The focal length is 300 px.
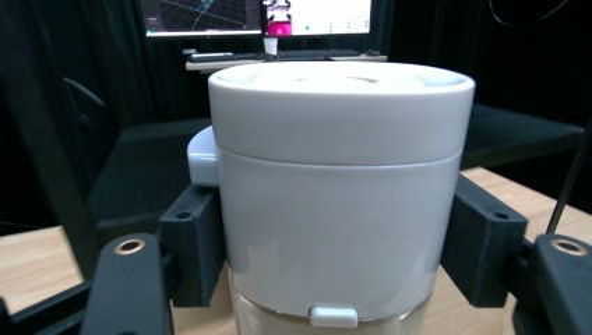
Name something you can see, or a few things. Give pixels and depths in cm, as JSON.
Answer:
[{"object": "white container", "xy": [335, 210], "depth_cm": 6.3}]

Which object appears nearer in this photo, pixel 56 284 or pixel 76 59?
pixel 56 284

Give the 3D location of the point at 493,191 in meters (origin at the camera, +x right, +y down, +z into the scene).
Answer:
(0.338, 0.041, 0.516)

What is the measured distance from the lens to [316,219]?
6.4 cm

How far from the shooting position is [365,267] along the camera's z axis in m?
0.07

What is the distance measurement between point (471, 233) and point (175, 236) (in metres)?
0.07

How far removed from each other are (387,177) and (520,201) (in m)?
0.55

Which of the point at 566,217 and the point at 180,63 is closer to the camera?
the point at 566,217

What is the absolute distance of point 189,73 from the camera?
172.8cm

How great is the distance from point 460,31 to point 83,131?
1.60 metres

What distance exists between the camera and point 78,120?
115.2cm

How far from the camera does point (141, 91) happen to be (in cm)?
168.0

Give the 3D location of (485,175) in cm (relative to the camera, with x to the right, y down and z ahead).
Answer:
(36.2, 1.4, 57.7)

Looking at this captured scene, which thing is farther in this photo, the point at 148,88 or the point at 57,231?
the point at 148,88

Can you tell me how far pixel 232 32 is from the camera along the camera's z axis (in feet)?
5.04

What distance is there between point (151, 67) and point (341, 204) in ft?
6.15

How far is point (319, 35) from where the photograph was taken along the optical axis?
5.403 ft

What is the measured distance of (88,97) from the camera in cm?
116.6
